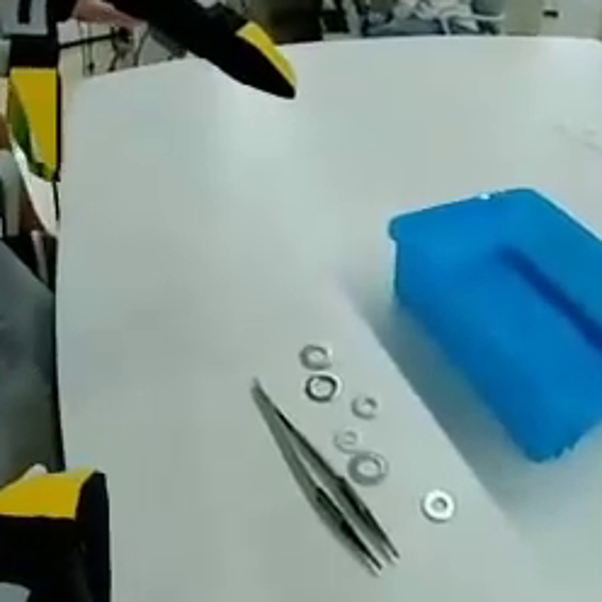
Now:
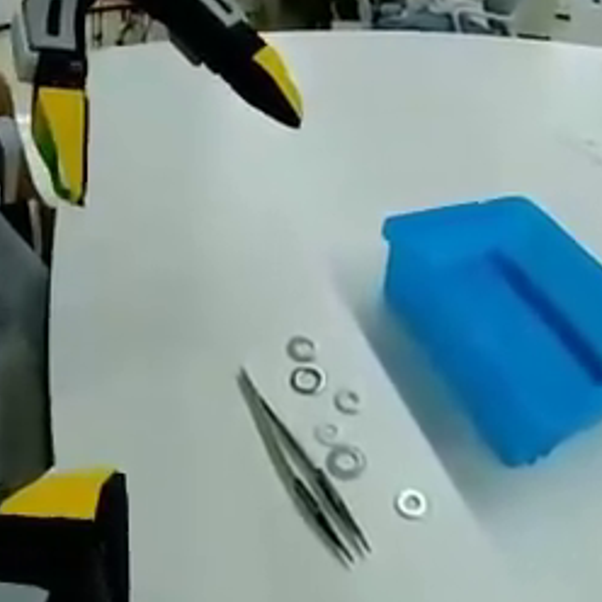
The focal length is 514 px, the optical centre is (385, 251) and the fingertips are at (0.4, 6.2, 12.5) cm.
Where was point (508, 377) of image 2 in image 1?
[528, 368]
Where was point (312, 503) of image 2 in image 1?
[336, 512]
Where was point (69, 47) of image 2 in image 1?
[40, 32]
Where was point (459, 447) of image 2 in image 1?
[483, 445]
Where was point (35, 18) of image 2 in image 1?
[5, 11]
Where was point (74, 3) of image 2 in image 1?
out of view
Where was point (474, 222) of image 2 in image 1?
[481, 216]
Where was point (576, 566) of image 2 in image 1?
out of view
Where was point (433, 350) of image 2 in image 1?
[449, 349]
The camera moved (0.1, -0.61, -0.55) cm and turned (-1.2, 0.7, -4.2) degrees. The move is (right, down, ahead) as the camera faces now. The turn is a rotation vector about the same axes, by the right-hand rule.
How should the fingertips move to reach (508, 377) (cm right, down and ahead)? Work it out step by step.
Match in image 1: (528, 368)
Lens distortion: small
With the camera's turn undone = (528, 368) rotated by (1.2, -0.7, 4.2) degrees = (512, 366)
Shift in y = 366 - 377 = -11 px
Pixels from centre = 366 - 251 = 115 px
Depth = (focal length · move down - pixels from centre · move ahead) / shift = (514 · (-0.61) - 115 · (-0.55)) / (-11) = (-313.54 - (-63.25)) / (-11) = -250.29 / (-11) = 22.8 cm
Right of the camera ≈ 5.7 cm
Down from the camera ≈ 5.9 cm
Offset = (right, down, depth) - fingertips = (5.7, 5.9, 22.8) - (0.4, 6.2, 12.5) = (5.3, -0.3, 10.3) cm
If I closed now, would that point be between the fingertips? no
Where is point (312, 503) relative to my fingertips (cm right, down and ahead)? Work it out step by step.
Match in image 1: (336, 512)
Lens distortion: too large to triangulate
Depth ≈ 22.1 cm
Right of the camera ≈ -3.5 cm
Down from the camera ≈ 12.0 cm
Offset = (right, down, depth) - fingertips = (-3.5, 12.0, 22.1) - (0.4, 6.2, 12.5) = (-3.9, 5.8, 9.6) cm
If I closed now, would that point be between the fingertips? no
